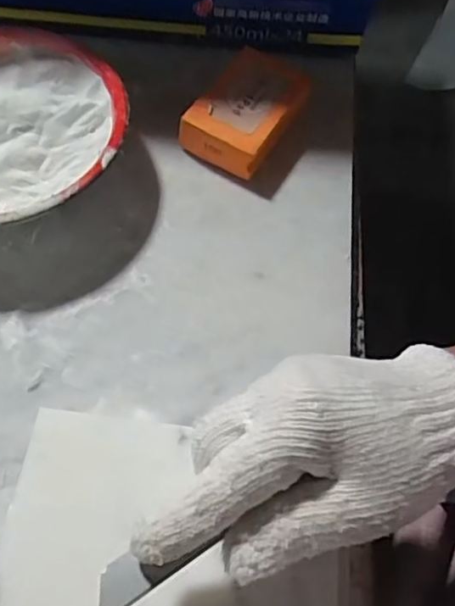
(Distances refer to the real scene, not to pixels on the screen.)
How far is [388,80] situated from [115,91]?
1.275 meters

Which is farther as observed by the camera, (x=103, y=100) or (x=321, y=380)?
(x=103, y=100)

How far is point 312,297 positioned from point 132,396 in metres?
0.128

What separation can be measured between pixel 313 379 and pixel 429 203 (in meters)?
1.240

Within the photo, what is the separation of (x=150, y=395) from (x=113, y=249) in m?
0.103

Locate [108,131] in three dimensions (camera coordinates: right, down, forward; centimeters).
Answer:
(-7.8, -11.2, 38.1)

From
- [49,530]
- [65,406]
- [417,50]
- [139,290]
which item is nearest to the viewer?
[49,530]

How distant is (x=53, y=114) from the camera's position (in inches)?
15.44

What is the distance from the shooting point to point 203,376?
1.141 ft

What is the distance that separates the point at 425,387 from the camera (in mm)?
253

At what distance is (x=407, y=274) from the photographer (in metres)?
1.330

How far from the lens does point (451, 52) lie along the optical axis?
131.1 cm

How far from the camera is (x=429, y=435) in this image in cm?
24.1

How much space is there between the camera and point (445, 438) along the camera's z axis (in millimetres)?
242

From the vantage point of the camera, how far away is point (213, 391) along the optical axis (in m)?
0.345

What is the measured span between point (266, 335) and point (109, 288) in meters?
0.102

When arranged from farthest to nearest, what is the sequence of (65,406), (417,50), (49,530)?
(417,50), (65,406), (49,530)

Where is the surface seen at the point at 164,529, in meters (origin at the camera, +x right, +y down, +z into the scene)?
(-0.024, 0.086, 0.231)

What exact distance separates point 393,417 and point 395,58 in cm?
146.5

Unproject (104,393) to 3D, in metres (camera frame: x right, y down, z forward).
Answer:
(-0.069, 0.051, 0.340)

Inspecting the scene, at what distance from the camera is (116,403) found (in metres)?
0.338

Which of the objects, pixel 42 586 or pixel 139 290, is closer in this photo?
pixel 42 586

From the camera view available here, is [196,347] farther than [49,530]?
Yes
